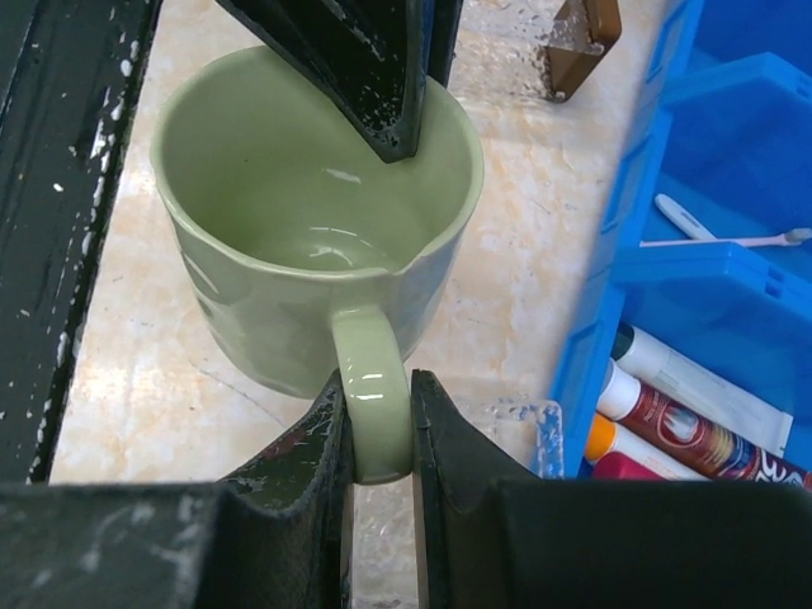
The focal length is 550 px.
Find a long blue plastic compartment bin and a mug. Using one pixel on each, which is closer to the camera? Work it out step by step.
Long blue plastic compartment bin: pixel (784, 138), depth: about 37.5 cm
Mug: pixel (317, 231), depth: about 20.4 cm
Compare the depths: 20.4 < 37.5
Answer: mug
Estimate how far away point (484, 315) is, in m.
0.371
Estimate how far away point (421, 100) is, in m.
0.153
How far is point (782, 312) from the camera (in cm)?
29.9
